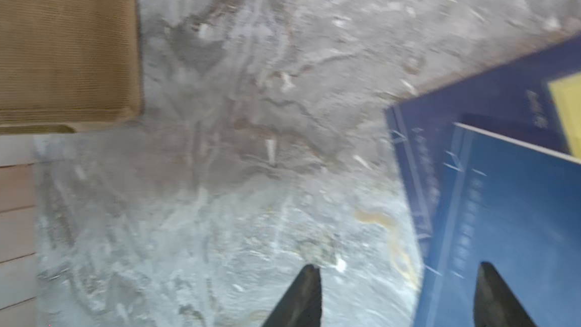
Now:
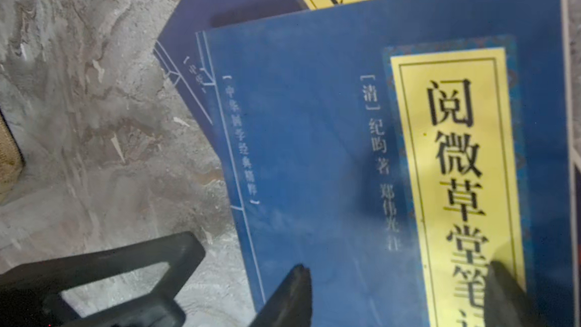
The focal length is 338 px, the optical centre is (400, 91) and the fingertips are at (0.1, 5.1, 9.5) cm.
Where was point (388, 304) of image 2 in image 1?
out of view
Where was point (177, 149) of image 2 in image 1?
[344, 181]
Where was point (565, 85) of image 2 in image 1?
out of view
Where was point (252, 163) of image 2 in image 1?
[471, 245]
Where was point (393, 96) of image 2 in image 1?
out of view
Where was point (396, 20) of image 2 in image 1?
out of view
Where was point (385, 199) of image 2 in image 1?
out of view
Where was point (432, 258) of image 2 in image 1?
out of view
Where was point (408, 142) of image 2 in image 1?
out of view
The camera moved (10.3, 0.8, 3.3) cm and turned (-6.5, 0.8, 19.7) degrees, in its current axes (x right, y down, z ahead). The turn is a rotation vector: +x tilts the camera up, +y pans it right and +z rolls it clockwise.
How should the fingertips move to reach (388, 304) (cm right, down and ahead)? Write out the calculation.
In image 1: out of view, so can't triangulate
Estimated depth: about 11.4 cm
Right of the camera: about -0.4 cm
Down from the camera: about 6.7 cm
Offset = (right, down, depth) - fingertips = (-0.4, 6.7, 11.4) - (0.1, 5.1, 9.5) = (-0.5, 1.6, 1.9) cm
Between the fingers? no
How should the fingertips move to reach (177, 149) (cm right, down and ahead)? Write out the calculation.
In image 1: (344, 181)
Lens distortion: small
Without the rotation = (344, 181) rotated by (6.5, -0.8, -19.7) degrees = (367, 156)
Parallax in x = 367 - 177 = 190 px
Pixels from centre = 367 - 400 = -33 px
Depth = (focal length * move right - pixels from centre * move ahead) / parallax = (338 * 10.3 - (-33) * 3.3) / 190 = (3481.4 - (-108.9)) / 190 = 3590.3 / 190 = 18.9 cm
Right of the camera: about -12.4 cm
Down from the camera: about 3.0 cm
Offset = (right, down, depth) - fingertips = (-12.4, 3.0, 18.9) - (0.1, 5.1, 9.5) = (-12.5, -2.1, 9.4) cm
Between the fingers? no
